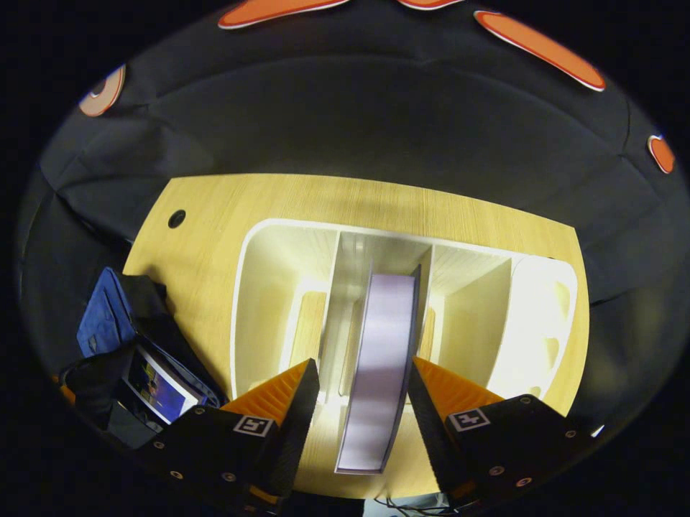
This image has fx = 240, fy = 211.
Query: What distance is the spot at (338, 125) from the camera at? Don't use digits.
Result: Two hundred sixty millimetres.
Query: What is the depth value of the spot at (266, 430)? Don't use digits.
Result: Fifty-nine millimetres.
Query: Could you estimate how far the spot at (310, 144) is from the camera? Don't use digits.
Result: Three hundred twenty-two millimetres.
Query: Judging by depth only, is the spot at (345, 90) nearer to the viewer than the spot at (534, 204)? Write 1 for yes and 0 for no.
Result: 1
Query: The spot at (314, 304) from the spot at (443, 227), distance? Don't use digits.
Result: Two hundred seventy-five millimetres.
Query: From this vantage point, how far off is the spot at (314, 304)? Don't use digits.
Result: Three hundred fifty-two millimetres.
